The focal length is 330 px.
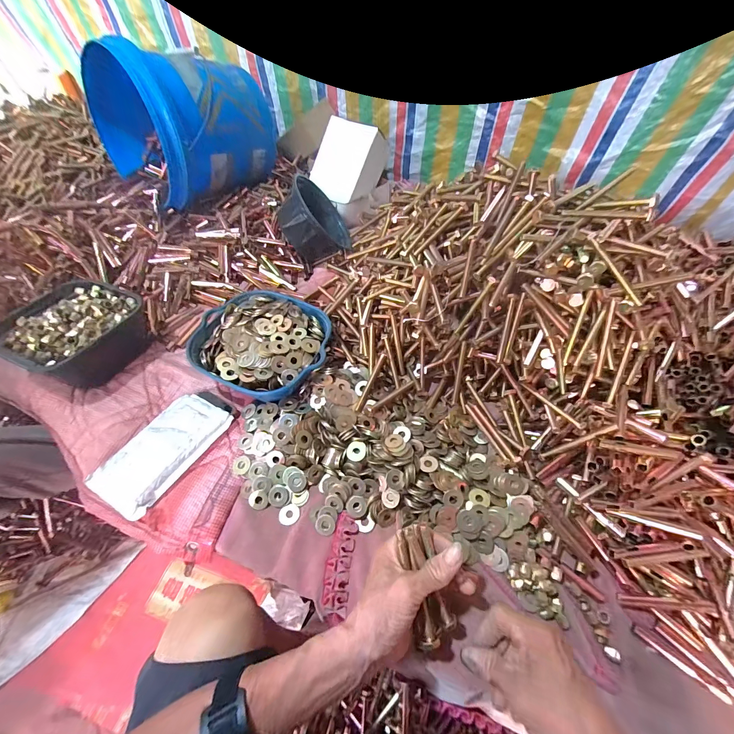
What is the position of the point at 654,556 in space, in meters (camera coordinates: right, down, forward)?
(0.313, 0.206, 0.346)

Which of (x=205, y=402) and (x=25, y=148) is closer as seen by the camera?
(x=205, y=402)

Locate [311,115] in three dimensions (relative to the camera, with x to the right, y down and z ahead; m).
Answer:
(-0.144, -0.659, 0.877)

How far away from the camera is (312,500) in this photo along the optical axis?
0.428 m

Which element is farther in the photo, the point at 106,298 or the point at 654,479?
the point at 106,298

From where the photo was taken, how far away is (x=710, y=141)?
0.646 m

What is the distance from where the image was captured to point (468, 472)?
436 millimetres

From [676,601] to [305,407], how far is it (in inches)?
18.74

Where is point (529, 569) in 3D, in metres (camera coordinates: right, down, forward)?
(0.183, 0.228, 0.359)

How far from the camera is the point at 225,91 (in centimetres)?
66.3

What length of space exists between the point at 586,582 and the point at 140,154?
113.5 centimetres

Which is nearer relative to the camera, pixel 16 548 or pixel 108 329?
pixel 108 329

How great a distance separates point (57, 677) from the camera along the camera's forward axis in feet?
2.124

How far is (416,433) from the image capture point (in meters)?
0.456

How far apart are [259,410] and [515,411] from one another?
0.375 m

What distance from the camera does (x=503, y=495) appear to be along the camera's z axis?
0.413 m

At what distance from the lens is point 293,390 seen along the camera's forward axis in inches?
19.18

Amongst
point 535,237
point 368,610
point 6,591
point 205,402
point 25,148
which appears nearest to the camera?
point 368,610

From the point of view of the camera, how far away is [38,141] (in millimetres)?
840

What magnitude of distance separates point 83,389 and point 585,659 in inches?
28.55

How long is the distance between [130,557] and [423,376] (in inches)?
32.05

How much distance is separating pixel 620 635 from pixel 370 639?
10.73 inches

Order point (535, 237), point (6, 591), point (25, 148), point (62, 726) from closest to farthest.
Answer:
point (535, 237)
point (62, 726)
point (6, 591)
point (25, 148)
